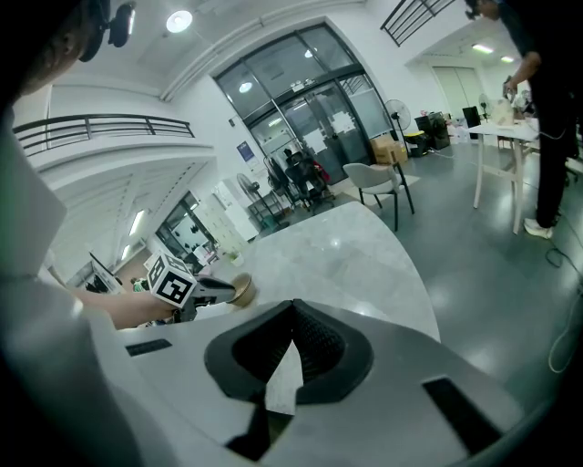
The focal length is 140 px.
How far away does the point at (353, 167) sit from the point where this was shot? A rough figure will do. About 42 inches.
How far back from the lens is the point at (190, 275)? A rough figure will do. About 9 inches.
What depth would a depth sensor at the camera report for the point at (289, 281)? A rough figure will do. About 15 inches.
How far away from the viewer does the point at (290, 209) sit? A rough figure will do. About 144 inches.
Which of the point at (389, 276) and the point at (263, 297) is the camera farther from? The point at (263, 297).
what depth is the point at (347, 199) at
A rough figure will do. About 95 inches.
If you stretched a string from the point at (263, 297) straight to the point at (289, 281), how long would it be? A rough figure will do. About 4 inches.
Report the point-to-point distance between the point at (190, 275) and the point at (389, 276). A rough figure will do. About 15 inches.
